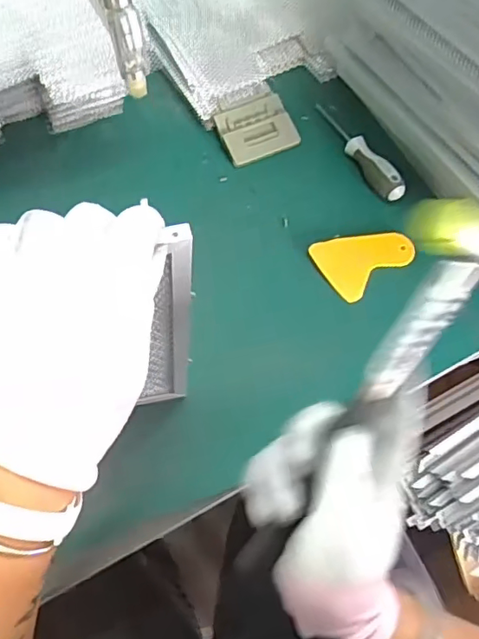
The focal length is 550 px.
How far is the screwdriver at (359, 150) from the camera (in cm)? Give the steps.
Edges: (315, 104), (401, 198)
Real span across the line of sight ≈ 14.4 cm
Span in the image = sqrt((401 - 315)^2 + (198 - 104)^2) = 127 px
Depth = focal length * real span / span in the image = 550 * 14.4 / 127 = 62.4 cm
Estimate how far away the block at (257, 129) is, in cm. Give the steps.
Edges: (222, 144), (290, 117)
Real span across the line of sight ≈ 8.6 cm
Span in the image = sqrt((290 - 222)^2 + (144 - 117)^2) = 73 px
Depth = focal length * real span / span in the image = 550 * 8.6 / 73 = 64.8 cm
